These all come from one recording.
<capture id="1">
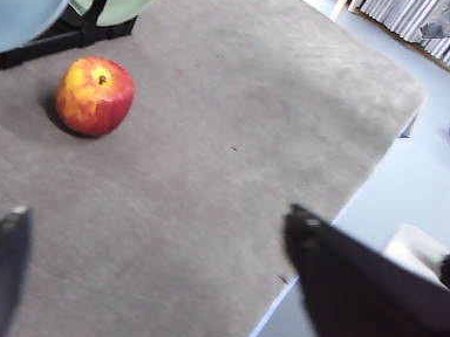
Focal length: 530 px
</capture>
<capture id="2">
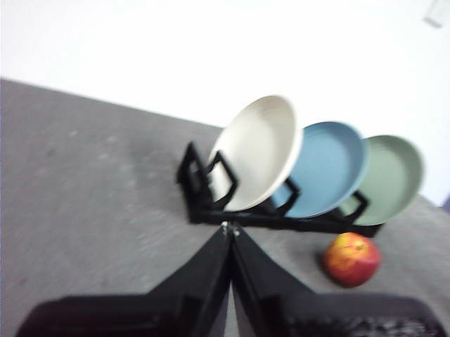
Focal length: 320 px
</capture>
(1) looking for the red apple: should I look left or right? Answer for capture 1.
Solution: left
